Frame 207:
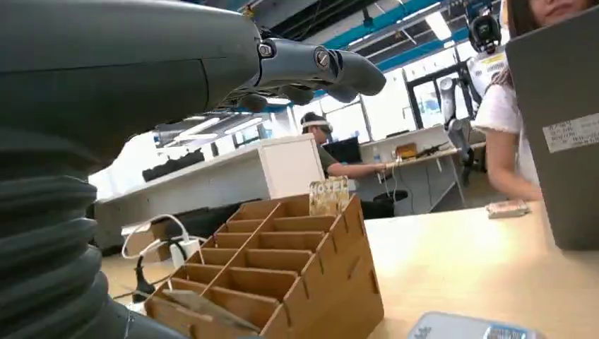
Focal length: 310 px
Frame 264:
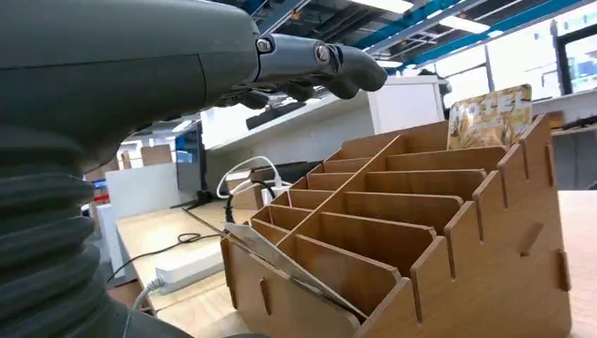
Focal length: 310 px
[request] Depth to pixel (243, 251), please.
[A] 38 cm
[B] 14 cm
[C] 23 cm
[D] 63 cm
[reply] C
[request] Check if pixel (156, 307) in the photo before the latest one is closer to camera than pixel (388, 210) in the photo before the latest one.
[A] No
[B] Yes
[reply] B
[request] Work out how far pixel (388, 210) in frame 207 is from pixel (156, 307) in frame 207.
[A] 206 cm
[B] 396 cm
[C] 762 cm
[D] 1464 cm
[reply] A
